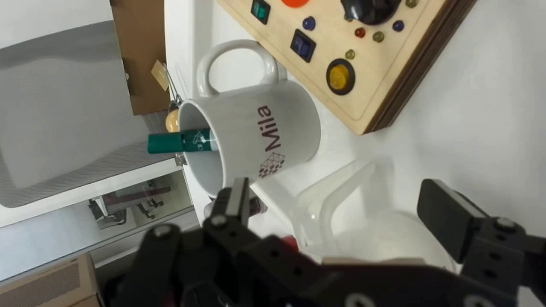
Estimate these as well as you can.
> Camera distance of the white mug (inches)? Just the number.
9.8
> Is the point at (x=15, y=288) more than 20 in from where the picture was taken?
Yes.
> Find a green marker and give the pixel.
(x=179, y=142)
